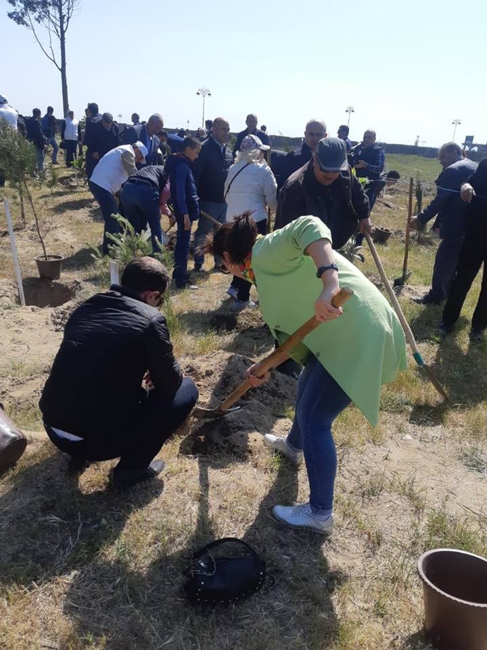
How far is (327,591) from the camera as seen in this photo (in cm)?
232

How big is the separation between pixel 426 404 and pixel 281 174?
16.5 ft

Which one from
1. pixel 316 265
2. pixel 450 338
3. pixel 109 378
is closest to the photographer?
pixel 316 265

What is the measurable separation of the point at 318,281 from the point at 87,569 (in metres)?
1.71

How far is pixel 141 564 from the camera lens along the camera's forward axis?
93.8 inches

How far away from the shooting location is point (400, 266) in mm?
8469

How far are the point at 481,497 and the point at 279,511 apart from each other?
4.30 ft

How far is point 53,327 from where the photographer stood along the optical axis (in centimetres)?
530

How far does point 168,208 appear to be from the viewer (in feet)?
27.0

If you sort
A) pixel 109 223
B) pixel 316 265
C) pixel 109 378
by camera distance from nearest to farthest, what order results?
pixel 316 265 → pixel 109 378 → pixel 109 223

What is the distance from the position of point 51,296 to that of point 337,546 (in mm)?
5661

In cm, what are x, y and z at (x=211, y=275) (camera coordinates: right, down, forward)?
(-46, -71, 724)

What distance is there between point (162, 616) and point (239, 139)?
10124 millimetres

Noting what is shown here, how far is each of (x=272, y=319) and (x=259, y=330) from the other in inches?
108

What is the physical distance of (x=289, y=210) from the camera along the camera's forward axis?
4.09 m

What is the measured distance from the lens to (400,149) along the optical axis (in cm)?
4653

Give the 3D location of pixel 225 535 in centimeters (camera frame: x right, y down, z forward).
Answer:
(-9, 108, 258)

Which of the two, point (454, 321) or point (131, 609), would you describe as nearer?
point (131, 609)

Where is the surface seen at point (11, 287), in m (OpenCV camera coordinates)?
(-3.05, -0.49, 6.61)

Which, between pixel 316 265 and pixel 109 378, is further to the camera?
pixel 109 378

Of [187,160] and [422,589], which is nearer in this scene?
[422,589]

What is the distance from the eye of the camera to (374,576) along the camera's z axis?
7.91ft

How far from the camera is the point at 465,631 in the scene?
1888mm
